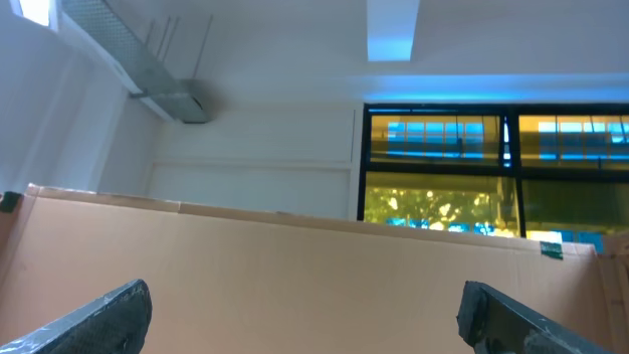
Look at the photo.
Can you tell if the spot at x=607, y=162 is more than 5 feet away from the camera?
yep
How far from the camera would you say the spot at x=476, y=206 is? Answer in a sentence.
It's about 8.4 feet away.
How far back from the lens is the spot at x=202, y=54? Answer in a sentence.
The camera is 8.8 feet from the spot at x=202, y=54.
